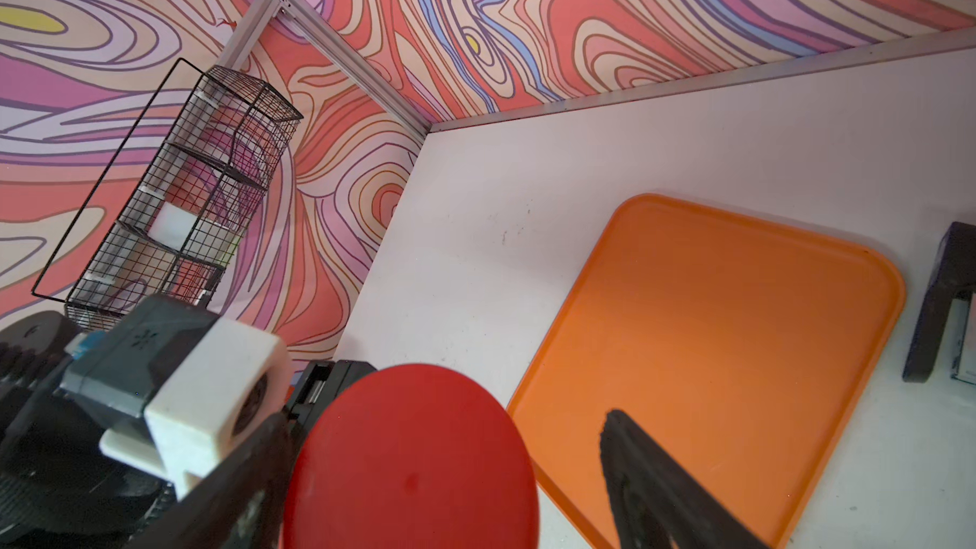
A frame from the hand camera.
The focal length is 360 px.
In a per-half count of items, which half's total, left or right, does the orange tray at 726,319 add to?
right
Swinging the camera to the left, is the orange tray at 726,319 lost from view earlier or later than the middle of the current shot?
earlier
